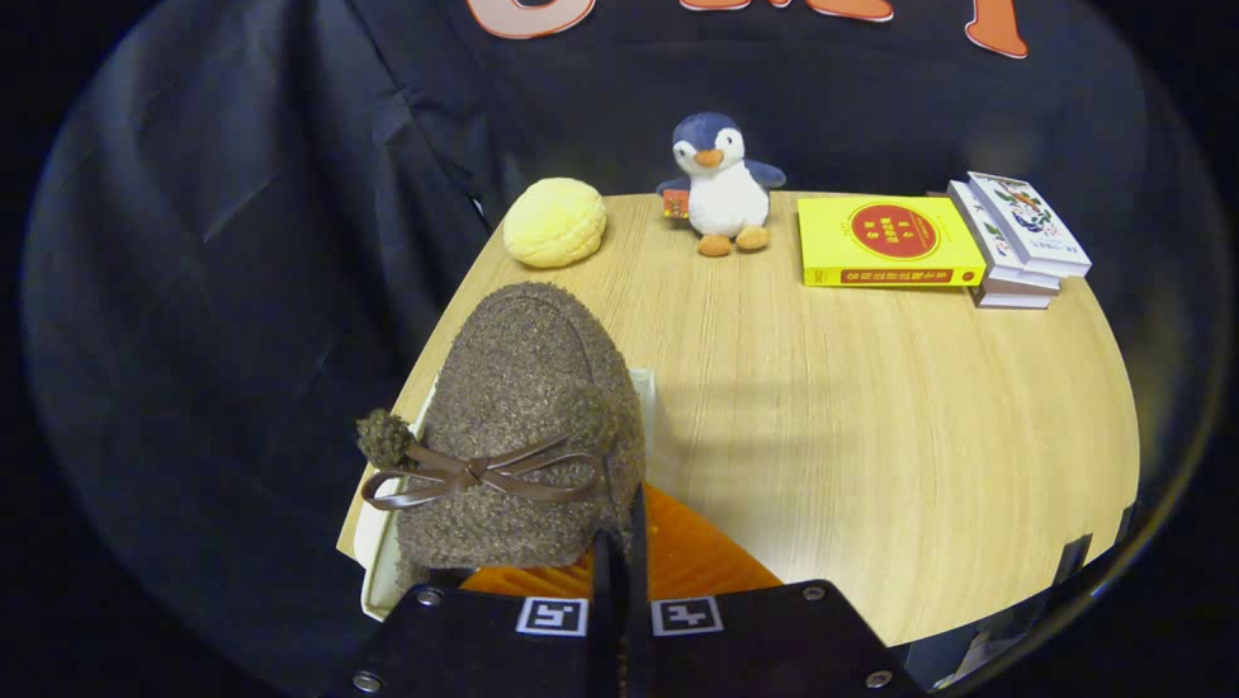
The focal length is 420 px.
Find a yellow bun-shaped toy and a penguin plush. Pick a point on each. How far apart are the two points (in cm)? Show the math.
Yellow bun-shaped toy: pixel (558, 212), depth ≈ 59.0 cm
Penguin plush: pixel (727, 180), depth ≈ 54.2 cm
Difference across the image ≈ 24.5 cm
Depth difference = 59.0 − 54.2 = 4.8 cm
Total distance = √(difference across the image² + depth difference²) = √(24.5² + 4.8²) = 25.0 cm
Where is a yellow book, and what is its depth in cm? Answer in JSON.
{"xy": [885, 241], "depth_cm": 47.8}
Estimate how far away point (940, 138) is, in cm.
52.2
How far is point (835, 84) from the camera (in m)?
0.54
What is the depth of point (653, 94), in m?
0.68
